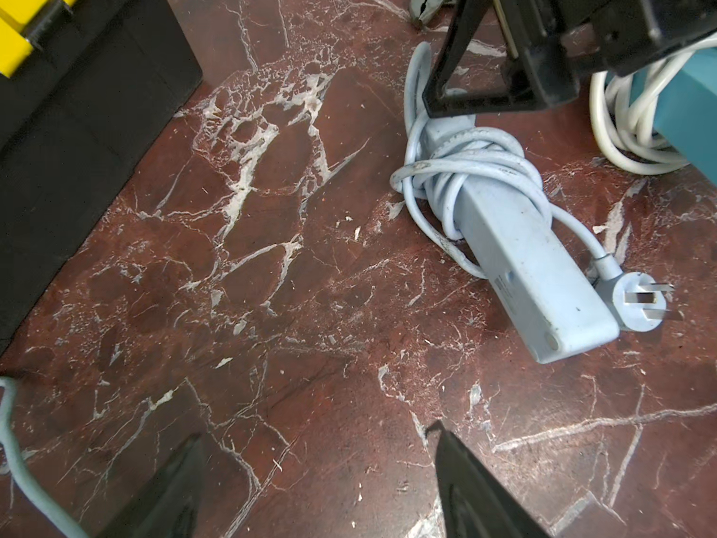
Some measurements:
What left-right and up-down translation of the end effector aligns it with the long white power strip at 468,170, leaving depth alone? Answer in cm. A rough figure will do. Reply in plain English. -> Approximately 9 centimetres right and 5 centimetres up.
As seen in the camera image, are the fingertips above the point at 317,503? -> Yep.
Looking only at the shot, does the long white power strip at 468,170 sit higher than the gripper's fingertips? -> Yep.
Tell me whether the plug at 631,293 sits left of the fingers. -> nope
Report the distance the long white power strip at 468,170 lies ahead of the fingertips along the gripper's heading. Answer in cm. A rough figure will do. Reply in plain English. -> Something like 14 centimetres.
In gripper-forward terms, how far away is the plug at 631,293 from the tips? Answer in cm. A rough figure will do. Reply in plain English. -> I'd say 12 centimetres.
